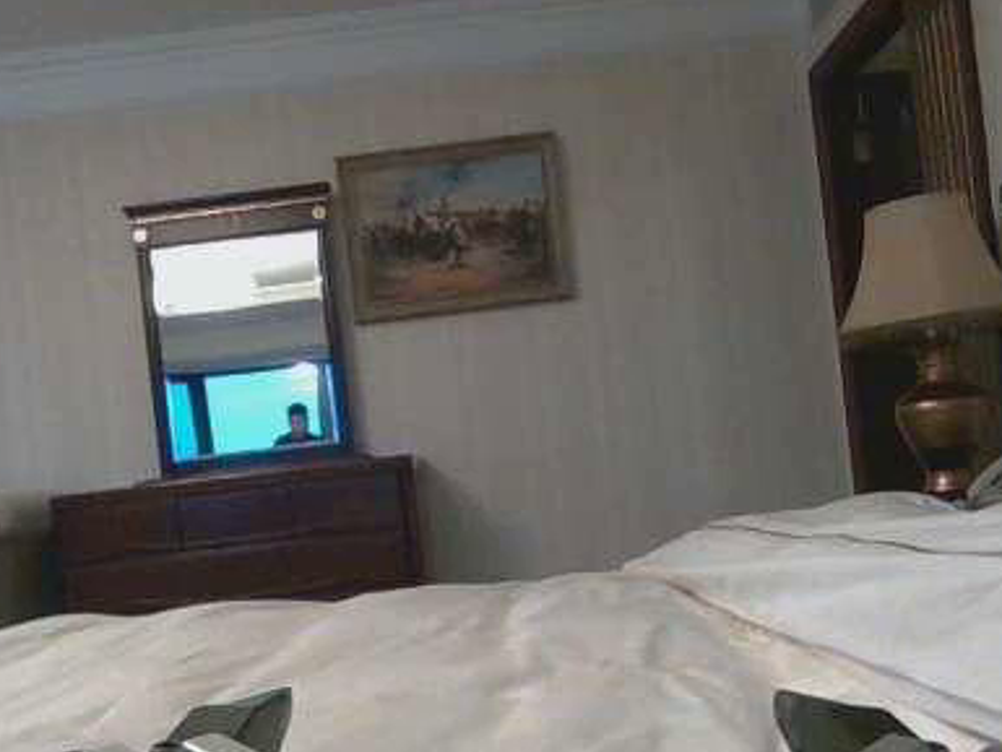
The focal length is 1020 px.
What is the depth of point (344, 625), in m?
1.281
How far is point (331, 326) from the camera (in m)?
3.651
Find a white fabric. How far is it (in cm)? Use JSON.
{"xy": [612, 683], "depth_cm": 82.5}
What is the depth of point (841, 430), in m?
3.690
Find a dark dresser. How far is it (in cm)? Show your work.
Position in the image: (329, 526)
Edge pixels: (61, 563), (414, 518)
Size in pixels = sqrt((414 - 61)^2 + (563 - 518)^2) = 356 px
True size ≈ 112.8 cm
Depth = focal length * true size / size in pixels = 1020 * 112.8 / 356 = 323.2 cm
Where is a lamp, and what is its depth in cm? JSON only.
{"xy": [930, 279], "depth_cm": 227.4}
